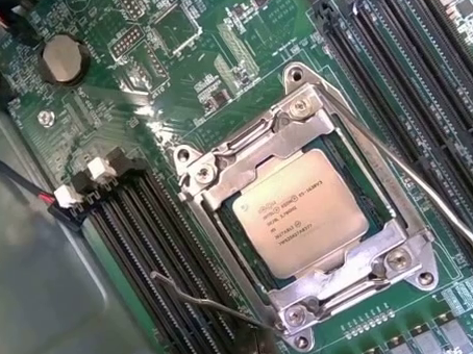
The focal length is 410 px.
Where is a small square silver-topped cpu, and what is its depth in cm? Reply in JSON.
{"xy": [300, 217], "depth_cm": 16.2}
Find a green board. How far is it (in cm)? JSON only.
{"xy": [187, 64], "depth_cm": 17.3}
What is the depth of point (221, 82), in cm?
17.1
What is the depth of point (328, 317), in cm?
16.9
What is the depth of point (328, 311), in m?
0.17
